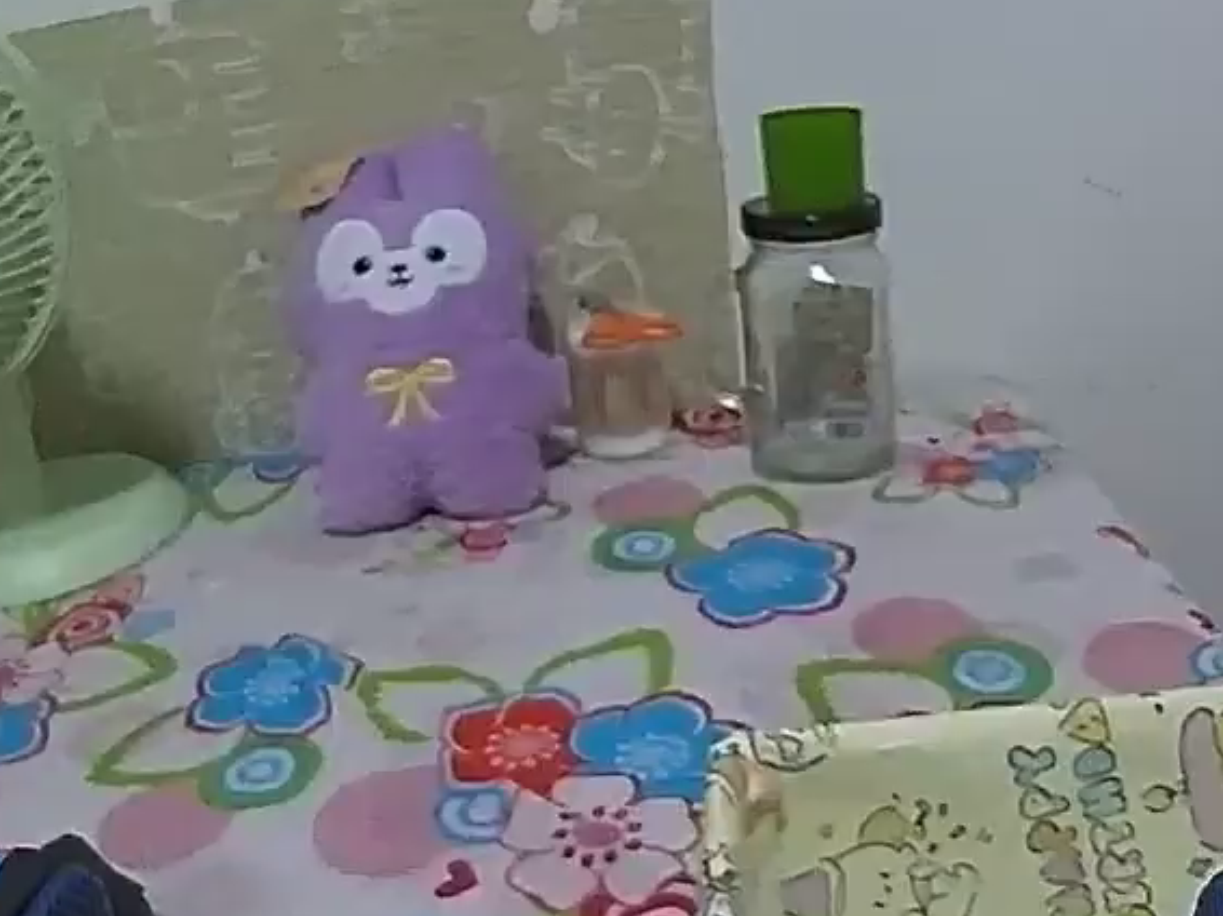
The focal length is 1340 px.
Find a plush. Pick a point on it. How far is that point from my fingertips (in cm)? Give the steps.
Where the fingertips would meet: at (660, 857), depth ≈ 12.9 cm
Plush: at (424, 379), depth ≈ 68.2 cm
Ahead = object depth − fingertip depth = 68.2 − 12.9 = 55.3 cm
Right of the fingertips ≈ -11.7 cm
Down from the fingertips ≈ -9.4 cm
Total distance = √(ahead² + right² + down²) = √(55.3² + (-11.7)² + (-9.4)²) = 57.3 cm
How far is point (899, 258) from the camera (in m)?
0.808
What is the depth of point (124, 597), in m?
0.655
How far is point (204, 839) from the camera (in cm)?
45.8
